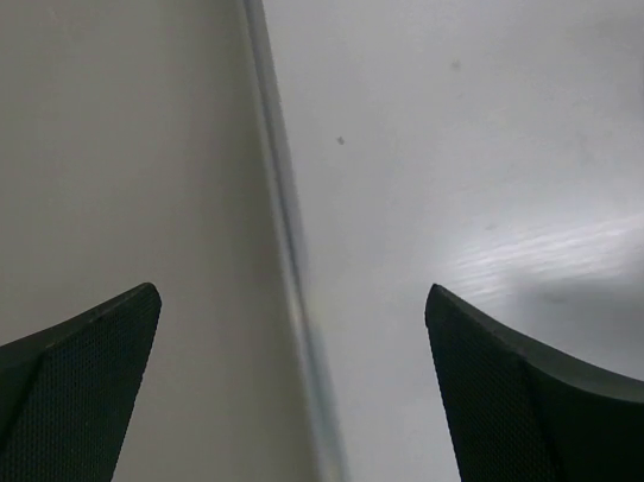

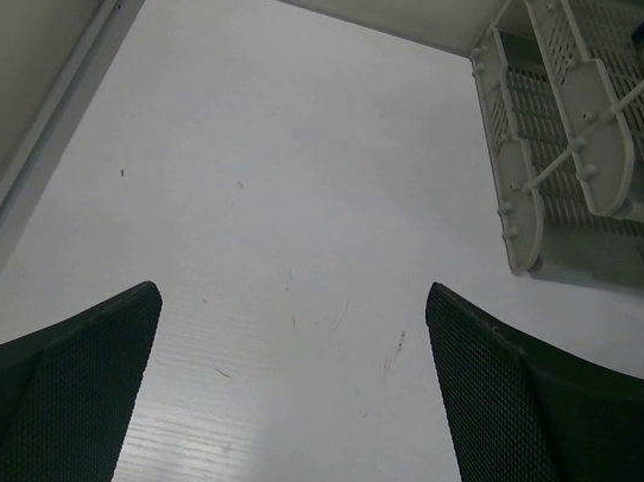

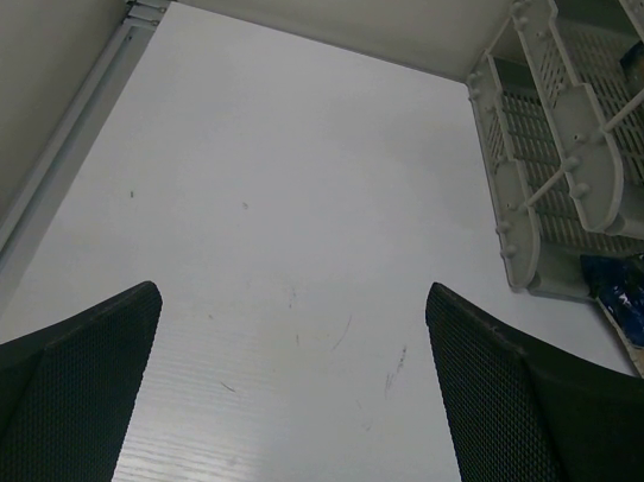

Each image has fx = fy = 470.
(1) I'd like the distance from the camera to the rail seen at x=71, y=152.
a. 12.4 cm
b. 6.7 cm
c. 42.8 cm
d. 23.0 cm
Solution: c. 42.8 cm
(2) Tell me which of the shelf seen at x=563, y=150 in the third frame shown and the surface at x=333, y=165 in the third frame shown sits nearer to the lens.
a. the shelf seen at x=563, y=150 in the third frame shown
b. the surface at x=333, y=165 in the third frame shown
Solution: a. the shelf seen at x=563, y=150 in the third frame shown
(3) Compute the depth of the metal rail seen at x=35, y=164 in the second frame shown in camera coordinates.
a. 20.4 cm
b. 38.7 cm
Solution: b. 38.7 cm
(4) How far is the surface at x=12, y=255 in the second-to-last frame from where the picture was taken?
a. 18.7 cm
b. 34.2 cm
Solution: b. 34.2 cm
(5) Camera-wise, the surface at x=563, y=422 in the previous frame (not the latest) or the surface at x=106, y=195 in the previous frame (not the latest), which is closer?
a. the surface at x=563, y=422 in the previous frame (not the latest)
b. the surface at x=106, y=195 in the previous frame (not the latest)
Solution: a. the surface at x=563, y=422 in the previous frame (not the latest)
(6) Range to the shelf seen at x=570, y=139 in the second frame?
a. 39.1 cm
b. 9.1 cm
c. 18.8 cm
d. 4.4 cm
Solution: a. 39.1 cm
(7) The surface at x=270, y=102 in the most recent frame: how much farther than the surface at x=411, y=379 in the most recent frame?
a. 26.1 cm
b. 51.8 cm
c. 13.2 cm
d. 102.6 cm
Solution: c. 13.2 cm
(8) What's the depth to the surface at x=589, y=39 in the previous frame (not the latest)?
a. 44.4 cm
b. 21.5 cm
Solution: a. 44.4 cm
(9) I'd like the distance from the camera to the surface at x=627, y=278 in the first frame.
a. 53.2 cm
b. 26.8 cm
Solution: b. 26.8 cm
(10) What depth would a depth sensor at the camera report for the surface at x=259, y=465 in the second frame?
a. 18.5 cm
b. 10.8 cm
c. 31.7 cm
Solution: c. 31.7 cm
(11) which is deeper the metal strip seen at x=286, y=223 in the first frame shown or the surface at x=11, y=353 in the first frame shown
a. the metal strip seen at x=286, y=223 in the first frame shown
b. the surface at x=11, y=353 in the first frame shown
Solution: a. the metal strip seen at x=286, y=223 in the first frame shown
